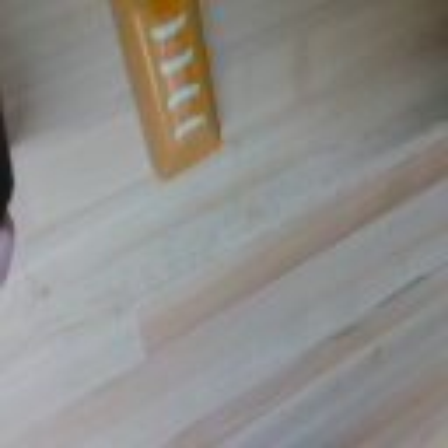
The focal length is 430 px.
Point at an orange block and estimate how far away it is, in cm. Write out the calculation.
Location: (162, 47)
Opposite edges: (134, 91), (209, 72)
Apparent span = sqrt((209 - 134)^2 + (91 - 72)^2) = 77 px
True span ≈ 4.7 cm
Distance = focal length * true span / apparent span = 430 * 4.7 / 77 = 26.2 cm
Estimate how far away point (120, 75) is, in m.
0.27
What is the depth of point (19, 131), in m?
0.26
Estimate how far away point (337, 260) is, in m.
0.41
